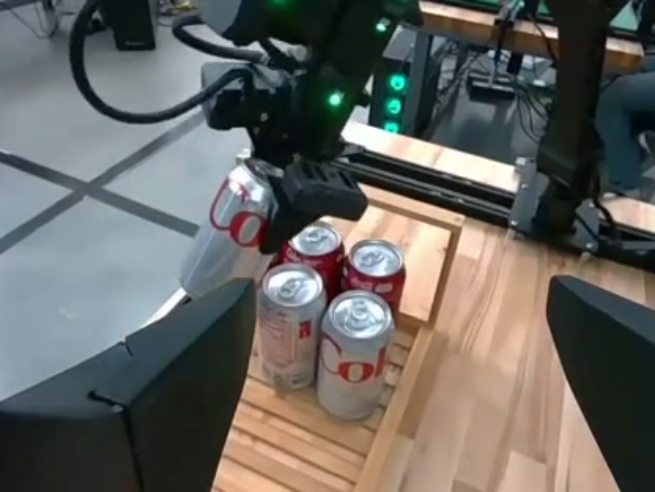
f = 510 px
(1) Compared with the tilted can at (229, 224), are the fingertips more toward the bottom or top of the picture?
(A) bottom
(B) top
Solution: (A) bottom
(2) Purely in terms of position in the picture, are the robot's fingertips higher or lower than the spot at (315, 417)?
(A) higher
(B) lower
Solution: (A) higher
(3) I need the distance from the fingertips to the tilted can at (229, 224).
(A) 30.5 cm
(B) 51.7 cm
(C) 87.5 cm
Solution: (A) 30.5 cm
